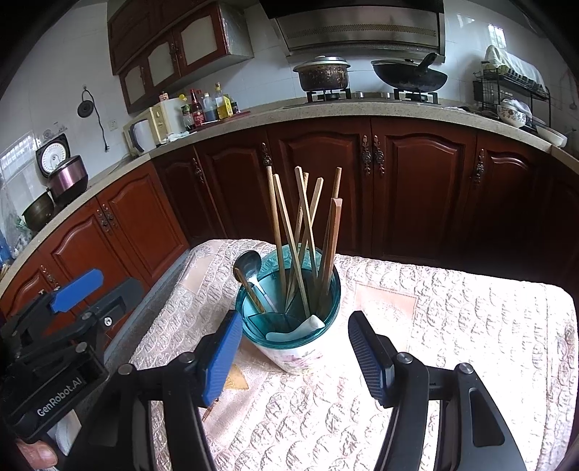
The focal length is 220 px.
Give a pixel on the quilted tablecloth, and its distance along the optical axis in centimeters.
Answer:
(452, 326), 26.3 centimeters

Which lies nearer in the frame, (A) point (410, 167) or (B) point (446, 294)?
(B) point (446, 294)

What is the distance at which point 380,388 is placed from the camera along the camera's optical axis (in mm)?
68

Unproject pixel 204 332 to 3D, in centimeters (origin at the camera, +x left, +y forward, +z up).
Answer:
(15.8, 36.0, -13.6)

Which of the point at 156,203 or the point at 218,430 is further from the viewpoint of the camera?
the point at 156,203

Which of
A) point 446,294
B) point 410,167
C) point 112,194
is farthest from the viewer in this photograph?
point 112,194

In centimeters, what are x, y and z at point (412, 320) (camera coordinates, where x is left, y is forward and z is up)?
(-18.2, 29.3, -9.9)

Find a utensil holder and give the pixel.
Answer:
(290,326)

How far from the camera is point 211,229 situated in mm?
1281

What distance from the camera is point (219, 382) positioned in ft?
0.262

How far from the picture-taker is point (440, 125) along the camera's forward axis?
1.749 ft

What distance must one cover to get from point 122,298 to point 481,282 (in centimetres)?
44.0

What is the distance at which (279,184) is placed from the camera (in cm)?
24.3

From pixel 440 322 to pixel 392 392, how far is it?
0.938 ft

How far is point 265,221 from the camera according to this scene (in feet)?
3.624

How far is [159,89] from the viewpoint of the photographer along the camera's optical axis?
991mm

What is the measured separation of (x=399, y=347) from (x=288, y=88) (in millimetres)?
1415

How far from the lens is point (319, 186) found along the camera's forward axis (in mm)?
235

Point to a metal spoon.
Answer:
[248, 265]

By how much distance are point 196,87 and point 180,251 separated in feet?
4.098
